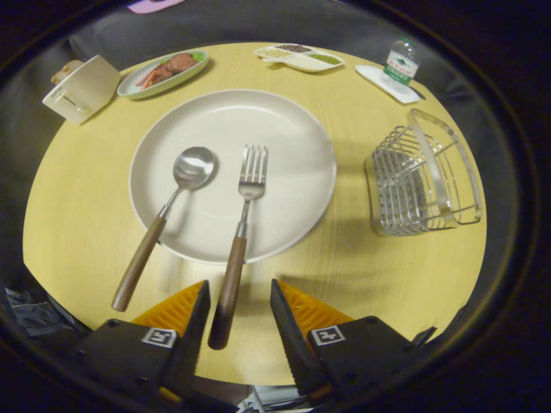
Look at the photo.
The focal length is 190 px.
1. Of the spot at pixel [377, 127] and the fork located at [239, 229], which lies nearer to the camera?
the fork located at [239, 229]
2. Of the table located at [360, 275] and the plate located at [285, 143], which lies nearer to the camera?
the table
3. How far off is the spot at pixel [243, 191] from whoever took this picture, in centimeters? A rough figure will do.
17 centimeters
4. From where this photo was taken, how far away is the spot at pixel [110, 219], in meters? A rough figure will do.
0.17 meters
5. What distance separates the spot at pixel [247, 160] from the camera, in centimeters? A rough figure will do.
19 centimeters
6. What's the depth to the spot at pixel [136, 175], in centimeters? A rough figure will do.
16 centimeters
